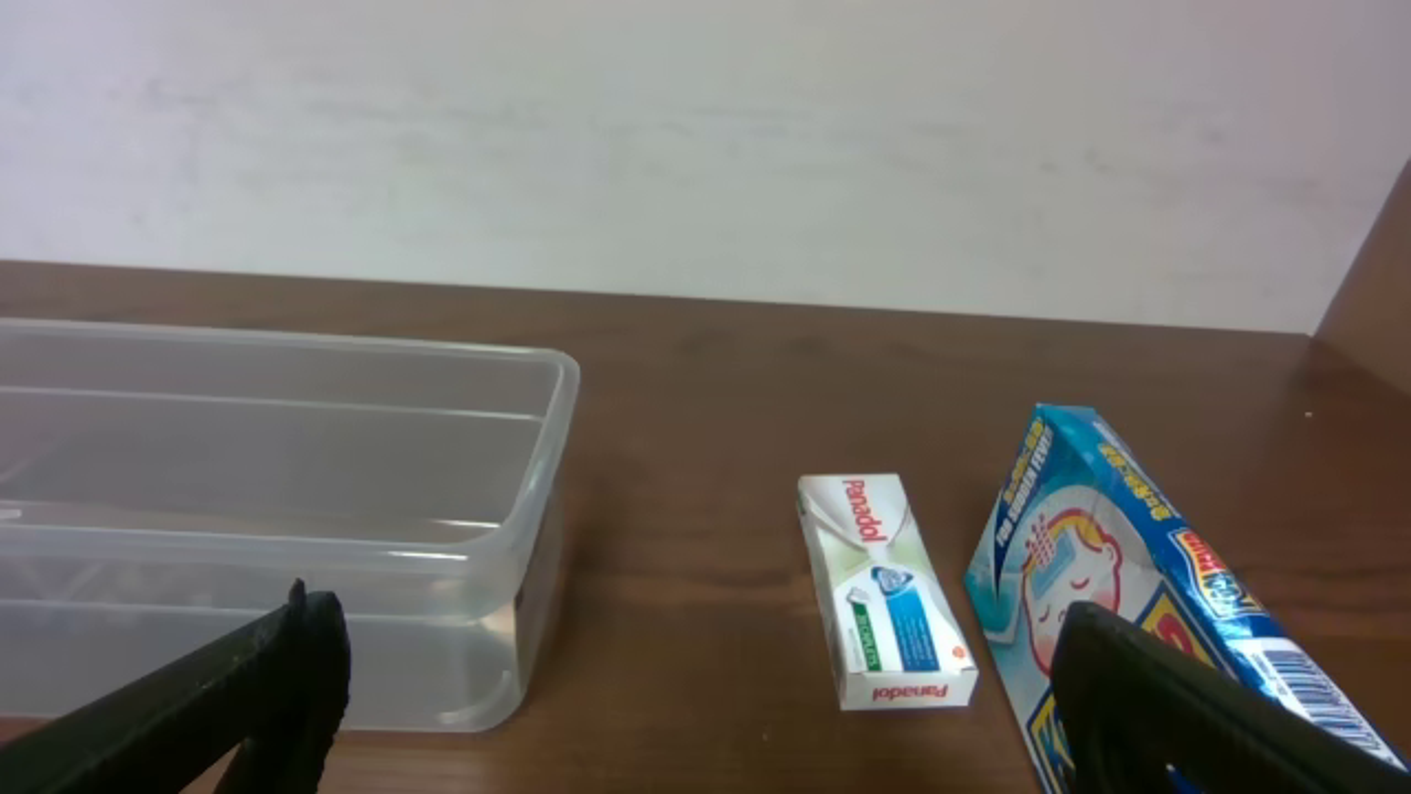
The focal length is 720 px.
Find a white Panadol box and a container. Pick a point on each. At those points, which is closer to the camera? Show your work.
White Panadol box: at (905, 662), depth ≈ 27.1 cm
Container: at (232, 462), depth ≈ 33.9 cm
Compare the depths: 27.1 < 33.9
Answer: white Panadol box
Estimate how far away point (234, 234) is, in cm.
59.5
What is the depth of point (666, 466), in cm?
41.0
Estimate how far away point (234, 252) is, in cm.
60.3
